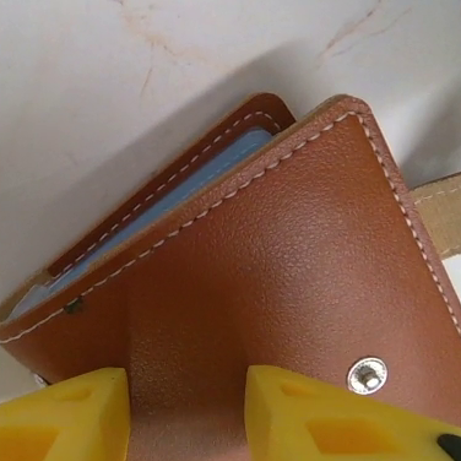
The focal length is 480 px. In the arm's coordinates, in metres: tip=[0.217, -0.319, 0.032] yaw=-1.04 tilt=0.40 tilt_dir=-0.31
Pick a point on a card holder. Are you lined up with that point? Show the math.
Card holder: at (298, 265)
Going straight down, the gripper lands at: (186, 389)
Error right in the image ≈ 0.021 m
Error up in the image ≈ 0.025 m
Image right, in the arm's axes = (cos(yaw), sin(yaw)) = (cos(-1.04), sin(-1.04)) = (0.506, -0.862)
Image up, in the arm's axes = (-sin(yaw), cos(yaw)) = (0.862, 0.506)
Move = error right * image right + error up * image up = 0.021 * (0.506, -0.862) + 0.025 * (0.862, 0.506) = (0.032, -0.005) m
Target = tip + move = (0.217, -0.319) + (0.032, -0.005) = (0.249, -0.324) m
Distance to move = sqrt(0.032^2 + (-0.005)^2) = 0.032 m
Lined up (within 0.02 m)? 0.032 >= 0.02, so no
